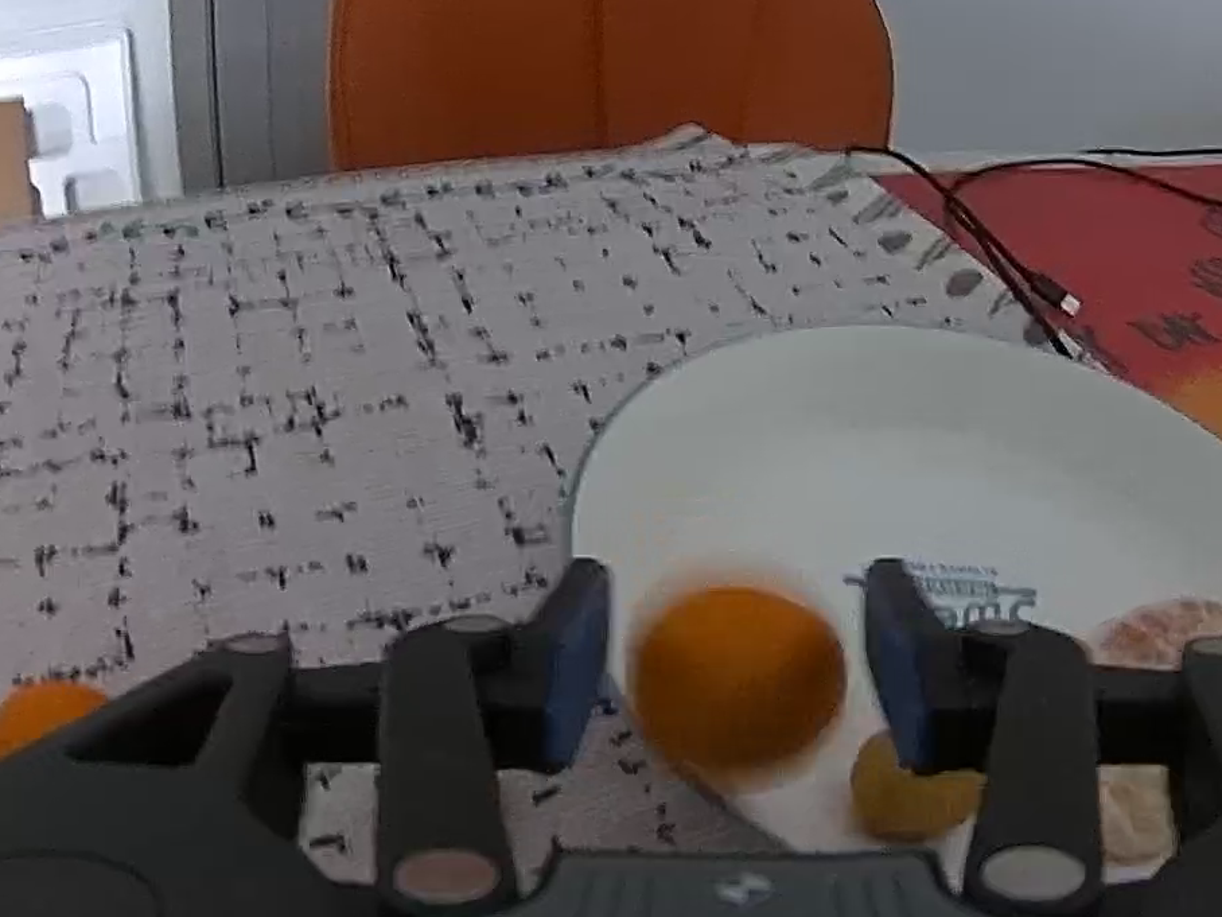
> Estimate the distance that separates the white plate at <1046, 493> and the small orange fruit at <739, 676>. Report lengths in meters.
About 0.190 m.
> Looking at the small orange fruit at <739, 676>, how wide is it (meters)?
About 0.031 m.
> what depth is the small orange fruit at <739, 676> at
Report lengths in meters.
About 0.134 m.
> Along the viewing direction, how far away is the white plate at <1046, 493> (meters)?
About 0.299 m.
